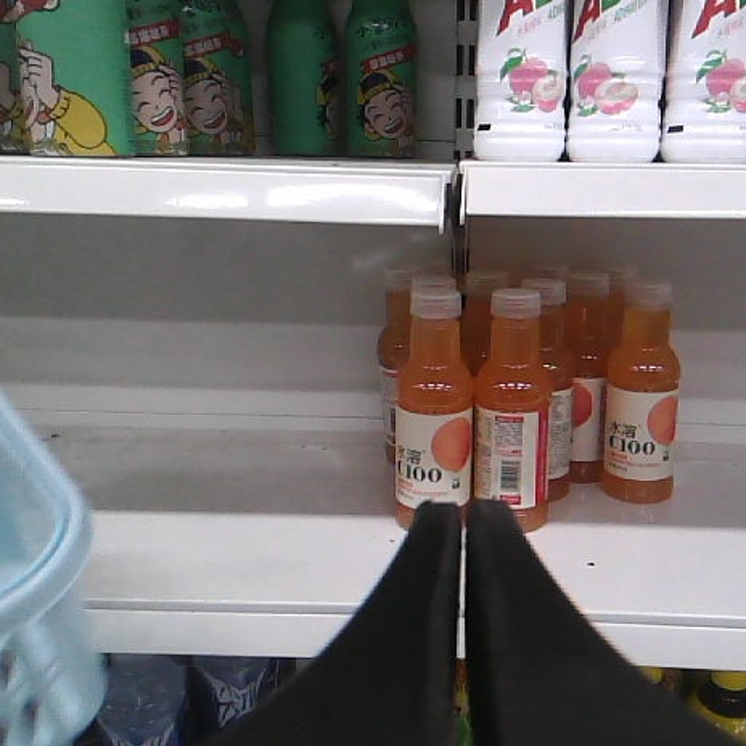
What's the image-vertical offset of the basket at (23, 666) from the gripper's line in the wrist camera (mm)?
Jog 150 millimeters down.
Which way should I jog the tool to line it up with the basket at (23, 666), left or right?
Easy: left.
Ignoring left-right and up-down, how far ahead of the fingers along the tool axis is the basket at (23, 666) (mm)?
Approximately 147 millimeters.
